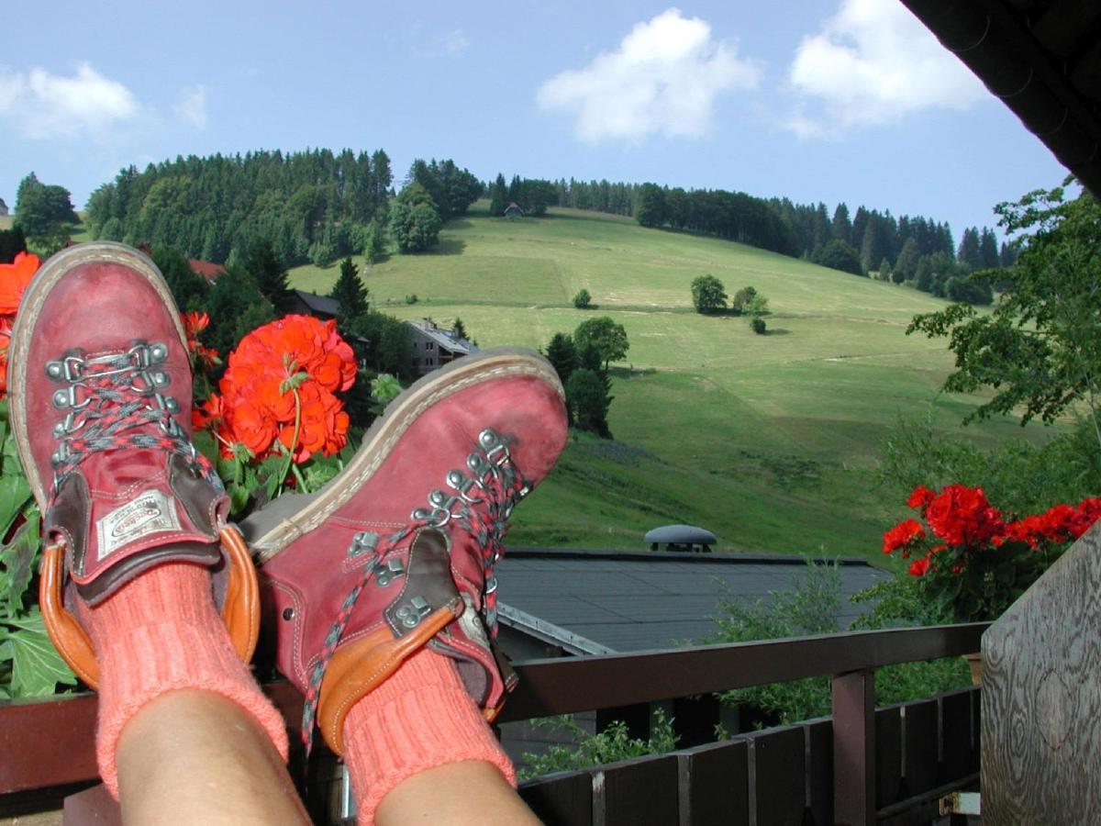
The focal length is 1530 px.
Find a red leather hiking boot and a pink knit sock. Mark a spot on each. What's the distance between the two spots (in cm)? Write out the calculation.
Red leather hiking boot: at (114, 444), depth ≈ 86.9 cm
Pink knit sock: at (166, 654), depth ≈ 84.3 cm
Gap in the image plane ≈ 12.1 cm
Depth gap = 86.9 − 84.3 = 2.6 cm
Distance = √(gap in the image plane² + depth gap²) = √(12.1² + 2.6²) = 12.4 cm
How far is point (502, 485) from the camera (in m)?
0.91
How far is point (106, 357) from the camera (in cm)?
89.0
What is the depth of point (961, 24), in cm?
114.1
